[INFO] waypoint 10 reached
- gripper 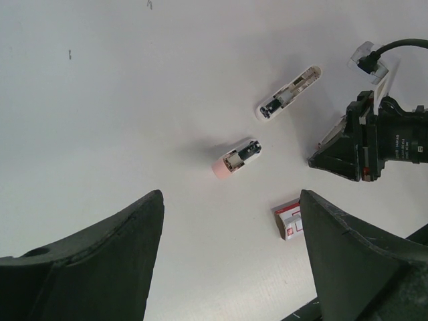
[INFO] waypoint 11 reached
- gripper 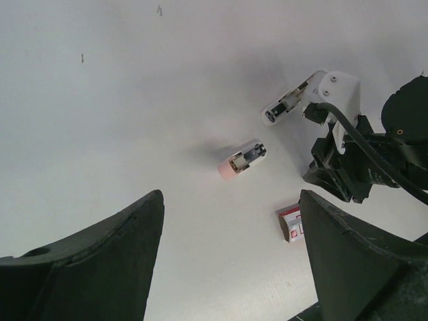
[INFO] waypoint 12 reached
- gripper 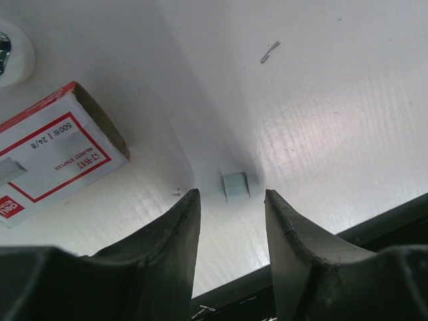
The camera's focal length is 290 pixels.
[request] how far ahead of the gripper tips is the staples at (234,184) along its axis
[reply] 8 mm
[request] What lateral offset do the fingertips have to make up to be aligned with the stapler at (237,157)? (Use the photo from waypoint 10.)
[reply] right by 5 mm
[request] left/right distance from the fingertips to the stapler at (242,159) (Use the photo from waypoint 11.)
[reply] right by 12 mm
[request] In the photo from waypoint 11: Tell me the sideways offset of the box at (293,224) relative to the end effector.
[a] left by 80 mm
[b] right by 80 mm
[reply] b
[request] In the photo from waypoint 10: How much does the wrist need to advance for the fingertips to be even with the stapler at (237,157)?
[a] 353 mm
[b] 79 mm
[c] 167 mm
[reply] c
